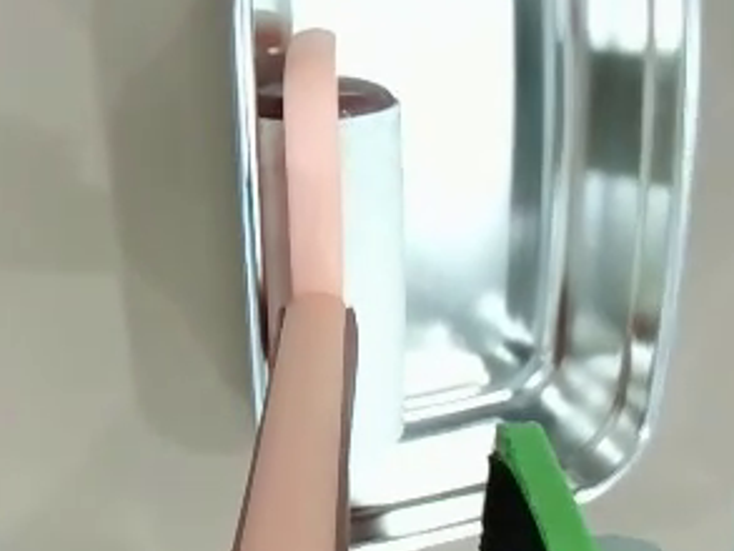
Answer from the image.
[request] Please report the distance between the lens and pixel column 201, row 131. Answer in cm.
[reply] Pixel column 201, row 131 sits about 25.3 cm away.
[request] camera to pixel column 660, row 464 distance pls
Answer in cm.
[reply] I'd estimate 36.9 cm.
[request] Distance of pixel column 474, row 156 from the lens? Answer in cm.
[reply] 28.6 cm.
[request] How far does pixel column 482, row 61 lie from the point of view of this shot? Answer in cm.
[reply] Maybe 27.6 cm.
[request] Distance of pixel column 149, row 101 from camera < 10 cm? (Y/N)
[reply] N
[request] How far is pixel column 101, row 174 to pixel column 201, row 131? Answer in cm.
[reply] My estimate is 3.1 cm.
